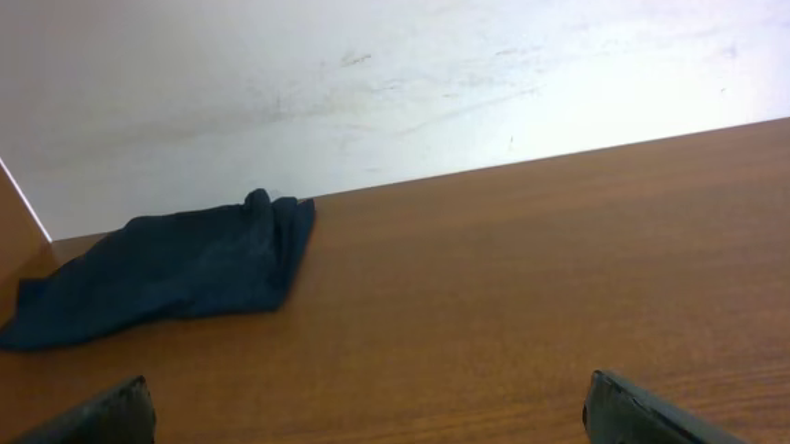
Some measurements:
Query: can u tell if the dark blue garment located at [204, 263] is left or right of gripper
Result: Left, no doubt.
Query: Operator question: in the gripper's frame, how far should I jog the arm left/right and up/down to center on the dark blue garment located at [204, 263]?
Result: You'd move 18.5 cm left and 16.6 cm down.
